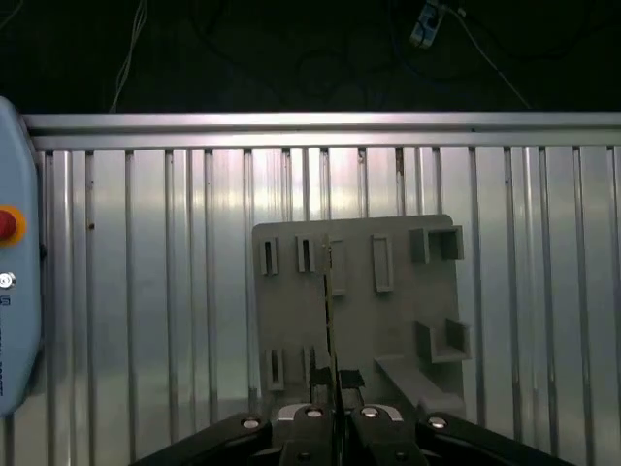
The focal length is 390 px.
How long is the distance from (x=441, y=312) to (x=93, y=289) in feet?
1.162

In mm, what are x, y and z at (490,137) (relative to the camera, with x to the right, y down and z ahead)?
(196, -109, 412)

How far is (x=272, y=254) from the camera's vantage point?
0.371 metres

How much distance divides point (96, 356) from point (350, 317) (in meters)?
0.257

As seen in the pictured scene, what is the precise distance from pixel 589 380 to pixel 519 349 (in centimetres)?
8.4

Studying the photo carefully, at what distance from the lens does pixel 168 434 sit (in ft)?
1.249

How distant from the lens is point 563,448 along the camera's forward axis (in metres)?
0.404

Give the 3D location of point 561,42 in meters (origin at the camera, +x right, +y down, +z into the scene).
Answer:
(0.856, -0.666, 1.289)

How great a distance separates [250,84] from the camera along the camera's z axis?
121.9 cm

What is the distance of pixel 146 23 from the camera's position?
3.997ft

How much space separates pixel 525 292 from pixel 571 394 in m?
0.119

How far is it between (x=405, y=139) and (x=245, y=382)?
301 millimetres

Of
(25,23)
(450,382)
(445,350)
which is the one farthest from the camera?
(25,23)

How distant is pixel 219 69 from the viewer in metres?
1.218

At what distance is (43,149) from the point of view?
0.384 m

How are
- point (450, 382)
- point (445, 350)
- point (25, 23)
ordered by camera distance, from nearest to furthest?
1. point (445, 350)
2. point (450, 382)
3. point (25, 23)

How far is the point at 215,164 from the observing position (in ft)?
1.295

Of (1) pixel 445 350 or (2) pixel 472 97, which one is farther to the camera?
(2) pixel 472 97

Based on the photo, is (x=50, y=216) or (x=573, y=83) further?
(x=573, y=83)

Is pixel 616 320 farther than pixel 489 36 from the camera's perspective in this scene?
No

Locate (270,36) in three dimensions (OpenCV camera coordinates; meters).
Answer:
(-0.124, -0.651, 1.230)

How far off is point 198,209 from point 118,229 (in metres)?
0.082

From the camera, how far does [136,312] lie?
38.5 cm
